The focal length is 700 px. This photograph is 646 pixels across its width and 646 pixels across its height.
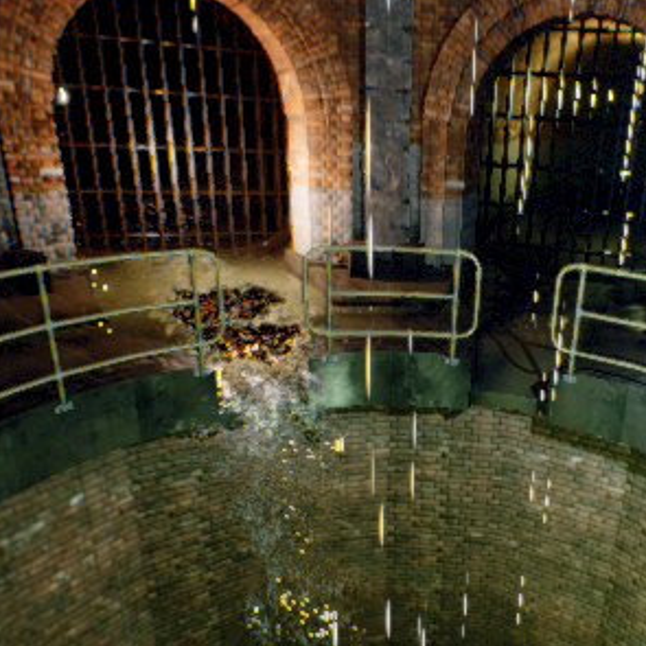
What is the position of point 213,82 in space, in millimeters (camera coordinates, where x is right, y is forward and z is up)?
(-2398, 19260, 5683)

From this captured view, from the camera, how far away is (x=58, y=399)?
7.06 m

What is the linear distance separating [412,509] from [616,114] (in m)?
18.2

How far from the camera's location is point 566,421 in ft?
25.6

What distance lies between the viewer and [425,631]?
9.77 meters

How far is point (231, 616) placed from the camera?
363 inches

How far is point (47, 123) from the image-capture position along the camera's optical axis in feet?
33.4

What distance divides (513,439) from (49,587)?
5.42 metres

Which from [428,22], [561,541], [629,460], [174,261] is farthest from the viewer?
[174,261]

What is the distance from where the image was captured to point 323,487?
9.16m

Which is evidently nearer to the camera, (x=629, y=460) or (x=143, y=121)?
(x=629, y=460)

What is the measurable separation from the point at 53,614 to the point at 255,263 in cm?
735

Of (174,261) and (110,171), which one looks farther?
(110,171)

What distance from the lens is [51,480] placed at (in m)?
7.40

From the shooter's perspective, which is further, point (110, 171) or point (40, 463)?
point (110, 171)

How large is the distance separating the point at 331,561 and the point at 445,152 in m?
6.28

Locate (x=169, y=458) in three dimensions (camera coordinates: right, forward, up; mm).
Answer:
(-1667, 8326, -1589)

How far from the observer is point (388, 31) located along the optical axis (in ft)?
34.8

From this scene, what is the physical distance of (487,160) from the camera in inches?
542

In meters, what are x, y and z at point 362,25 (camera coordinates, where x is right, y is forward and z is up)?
(0.69, 10.79, 4.11)

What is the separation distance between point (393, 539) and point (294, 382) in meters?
2.70

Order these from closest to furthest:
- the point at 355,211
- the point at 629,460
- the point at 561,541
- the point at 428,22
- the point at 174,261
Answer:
the point at 629,460 → the point at 561,541 → the point at 428,22 → the point at 355,211 → the point at 174,261

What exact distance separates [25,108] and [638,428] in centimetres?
821
